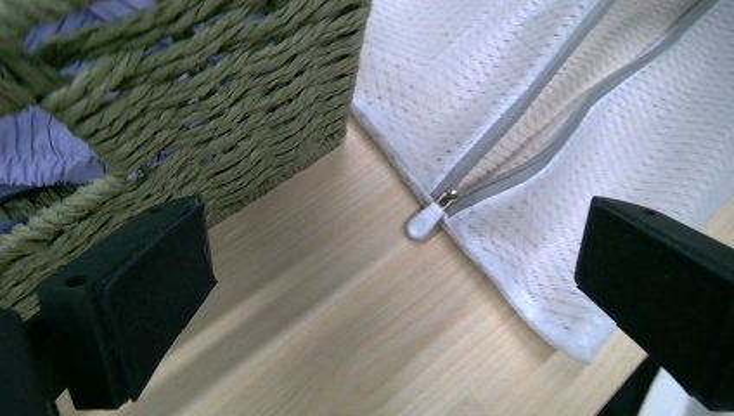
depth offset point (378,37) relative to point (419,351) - 0.05 m
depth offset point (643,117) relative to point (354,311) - 0.05 m
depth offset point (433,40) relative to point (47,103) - 0.14 m
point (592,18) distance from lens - 0.23 m
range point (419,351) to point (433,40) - 0.17 m
